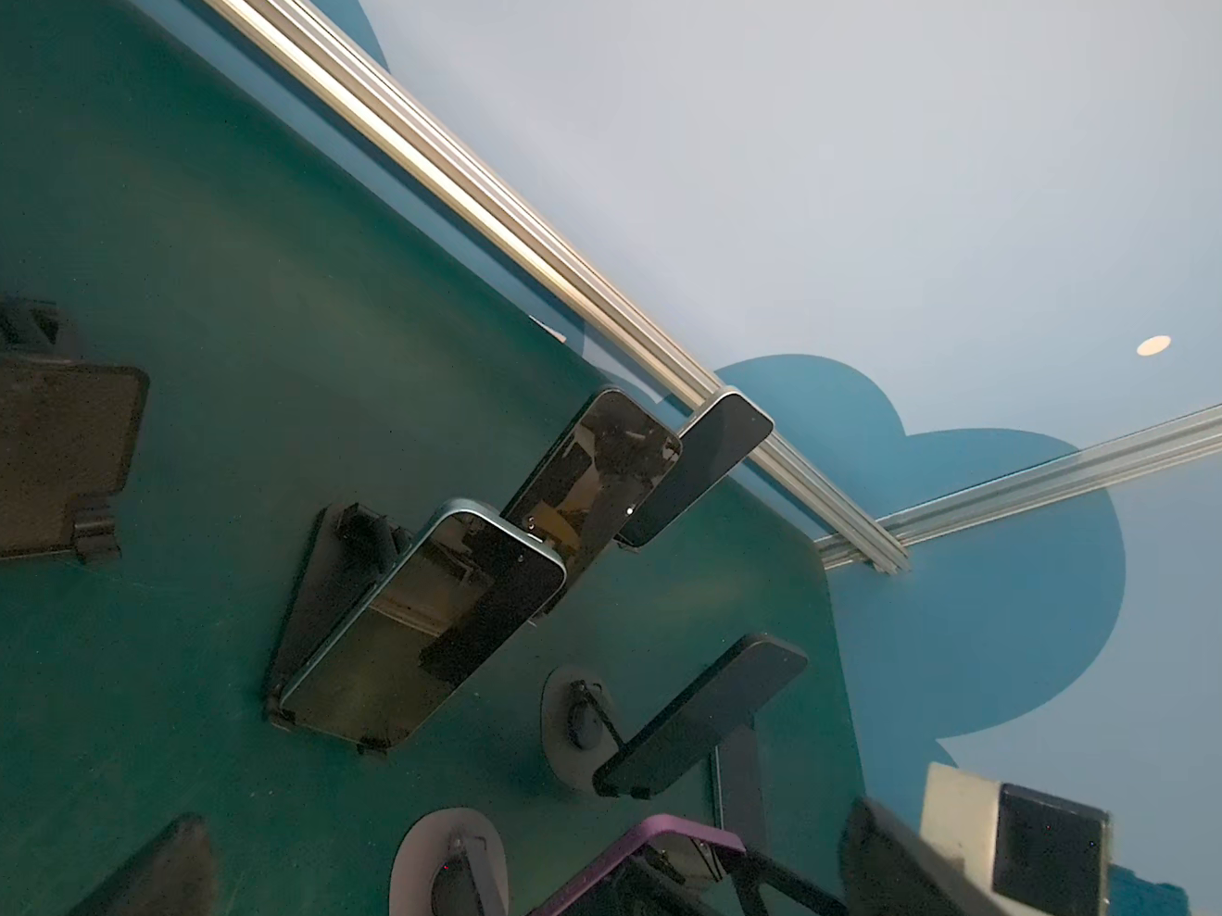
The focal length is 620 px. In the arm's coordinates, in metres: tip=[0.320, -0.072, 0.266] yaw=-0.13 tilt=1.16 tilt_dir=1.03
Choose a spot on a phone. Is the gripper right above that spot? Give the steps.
Phone: at (478, 574)
Where the gripper would land: (97, 866)
Gap right in the picture ≈ 0.090 m
Gap up in the picture ≈ 0.103 m
Picture right, in the arm's axes = (cos(yaw), sin(yaw)) = (cos(-0.13), sin(-0.13)) = (0.992, -0.130)
Picture up, in the arm's axes = (-sin(yaw), cos(yaw)) = (0.130, 0.992)
Move = gap right * picture right + gap up * picture up = 0.090 * (0.992, -0.130) + 0.103 * (0.130, 0.992) = (0.103, 0.090) m
New position = tip + move = (0.320, -0.072) + (0.103, 0.090) = (0.423, 0.018) m
Length of the move = sqrt(0.103^2 + 0.090^2) = 0.137 m
Lined up (within 0.02 m)? 0.137 >= 0.02, so no
